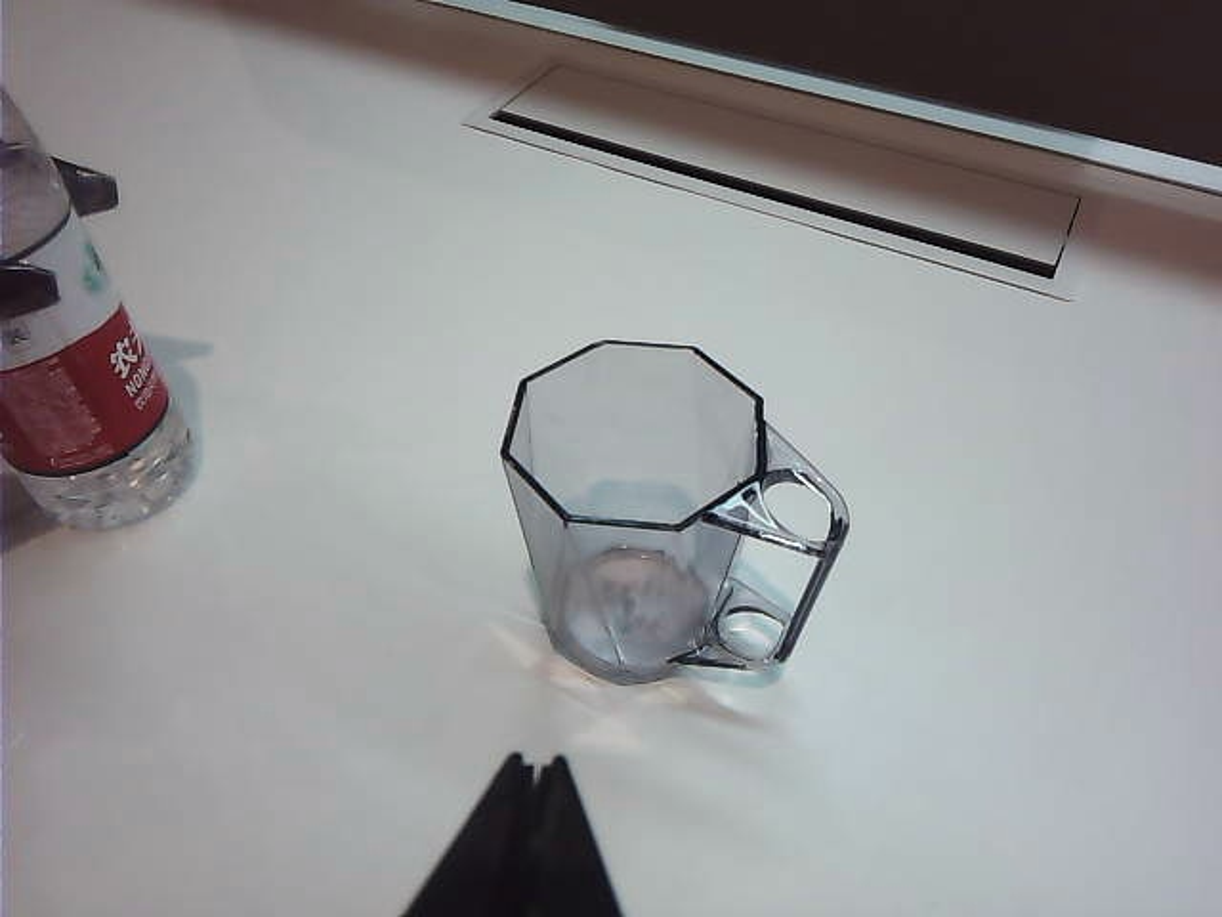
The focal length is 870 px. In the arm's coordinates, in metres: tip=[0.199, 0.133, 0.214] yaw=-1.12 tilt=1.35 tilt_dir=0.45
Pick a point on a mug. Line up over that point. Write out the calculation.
Mug: at (631, 495)
Where the gripper would land: below the picture
Gap right in the picture ≈ 0.013 m
Gap up in the picture ≈ 0.178 m
Picture right, in the arm's axes = (cos(yaw), sin(yaw)) = (cos(-1.12), sin(-1.12)) = (0.436, -0.900)
Picture up, in the arm's axes = (-sin(yaw), cos(yaw)) = (0.900, 0.436)
Move = gap right × picture right + gap up × picture up = 0.013 × (0.436, -0.900) + 0.178 × (0.900, 0.436) = (0.166, 0.066) m
Goal = tip + move = (0.199, 0.133) + (0.166, 0.066) = (0.365, 0.199) m
Distance to move = √(0.166² + 0.066²) = 0.179 m
Lined up already (within 0.02 m)? 0.179 ≥ 0.02, so no
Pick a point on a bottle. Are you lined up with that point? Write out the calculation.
Bottle: at (77, 383)
Where the gripper would land: below the picture
Gap right in the picture ≈ -0.182 m
Gap up in the picture ≈ 0.188 m
Picture right, in the arm's axes = (cos(yaw), sin(yaw)) = (cos(-1.12), sin(-1.12)) = (0.436, -0.900)
Picture up, in the arm's axes = (-sin(yaw), cos(yaw)) = (0.900, 0.436)
Move = gap right × picture right + gap up × picture up = -0.182 × (0.436, -0.900) + 0.188 × (0.900, 0.436) = (0.090, 0.246) m
Goal = tip + move = (0.199, 0.133) + (0.090, 0.246) = (0.289, 0.379) m
Distance to move = √(0.090² + 0.246²) = 0.262 m
Lined up (within 0.02 m)? 0.262 ≥ 0.02, so no
